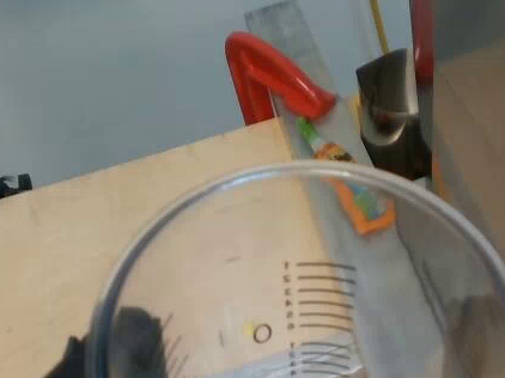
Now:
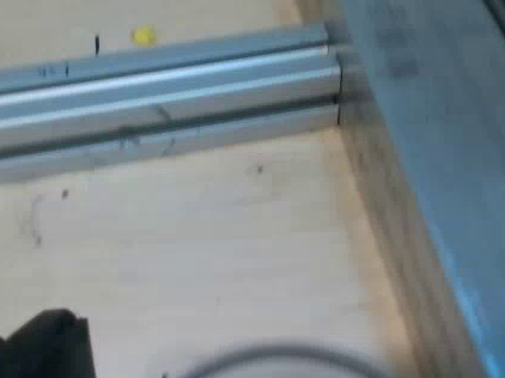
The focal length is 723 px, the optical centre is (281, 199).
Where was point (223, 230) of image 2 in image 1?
out of view
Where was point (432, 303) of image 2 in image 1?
out of view
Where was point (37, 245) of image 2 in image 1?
out of view
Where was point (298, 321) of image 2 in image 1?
out of view
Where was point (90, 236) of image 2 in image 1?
out of view
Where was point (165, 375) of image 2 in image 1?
out of view
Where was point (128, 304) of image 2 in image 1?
out of view
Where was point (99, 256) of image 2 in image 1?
out of view
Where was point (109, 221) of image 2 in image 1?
out of view
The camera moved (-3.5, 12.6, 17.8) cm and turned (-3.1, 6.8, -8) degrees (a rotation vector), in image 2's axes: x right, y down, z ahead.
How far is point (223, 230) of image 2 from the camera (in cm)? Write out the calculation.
Match in image 1: out of view, so can't triangulate
Depth by eye ≈ 25.9 cm
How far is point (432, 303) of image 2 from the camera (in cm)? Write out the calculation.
Match in image 1: out of view, so can't triangulate
Depth by eye ≈ 20.4 cm
